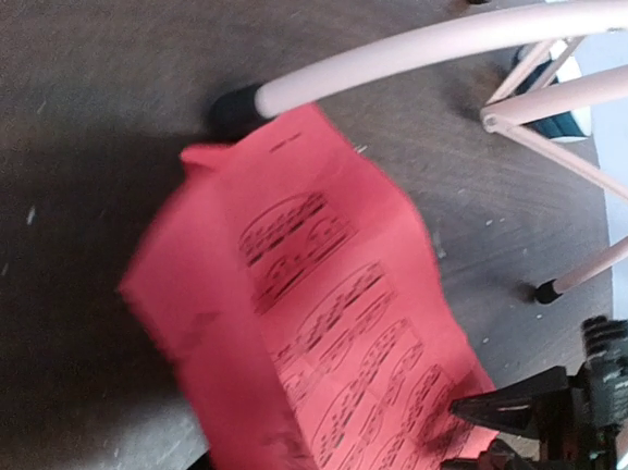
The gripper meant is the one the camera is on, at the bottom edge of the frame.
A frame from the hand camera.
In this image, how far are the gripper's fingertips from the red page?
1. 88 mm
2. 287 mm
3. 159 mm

1

